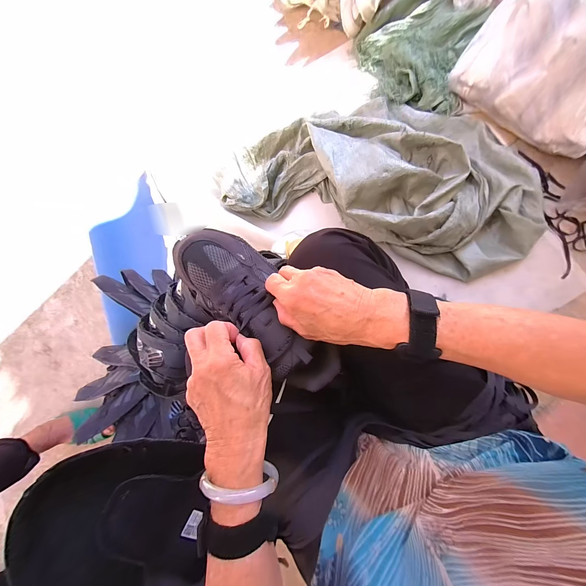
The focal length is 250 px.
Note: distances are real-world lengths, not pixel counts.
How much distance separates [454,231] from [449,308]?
52.1 centimetres

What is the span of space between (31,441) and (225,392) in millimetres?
835

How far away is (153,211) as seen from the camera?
813 mm

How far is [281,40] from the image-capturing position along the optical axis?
0.943 meters

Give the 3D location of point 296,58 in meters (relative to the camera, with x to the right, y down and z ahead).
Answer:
(0.012, -0.840, 0.908)

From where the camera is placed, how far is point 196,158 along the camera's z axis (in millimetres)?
854

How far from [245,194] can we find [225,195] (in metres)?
0.060

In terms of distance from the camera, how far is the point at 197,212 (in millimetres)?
869

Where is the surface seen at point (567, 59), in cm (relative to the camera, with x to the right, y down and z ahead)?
(64.1, -54.4, 59.3)

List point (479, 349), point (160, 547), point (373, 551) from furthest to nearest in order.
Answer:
point (160, 547) → point (373, 551) → point (479, 349)

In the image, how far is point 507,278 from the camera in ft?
2.222

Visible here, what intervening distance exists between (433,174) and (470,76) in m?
0.333

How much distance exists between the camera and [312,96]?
878 millimetres

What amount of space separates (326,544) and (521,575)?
199 millimetres

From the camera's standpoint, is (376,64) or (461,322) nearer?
(461,322)

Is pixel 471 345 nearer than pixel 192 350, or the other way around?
pixel 471 345

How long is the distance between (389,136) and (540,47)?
1.253 feet

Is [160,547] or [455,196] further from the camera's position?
[455,196]

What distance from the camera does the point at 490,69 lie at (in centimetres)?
66.5

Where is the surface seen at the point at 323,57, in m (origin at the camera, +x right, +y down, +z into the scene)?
(0.106, -0.814, 0.876)

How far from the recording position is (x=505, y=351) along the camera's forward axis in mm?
192

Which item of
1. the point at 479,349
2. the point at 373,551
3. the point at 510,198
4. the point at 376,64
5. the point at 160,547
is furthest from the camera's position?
the point at 376,64

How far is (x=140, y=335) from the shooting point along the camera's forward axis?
1.481 ft
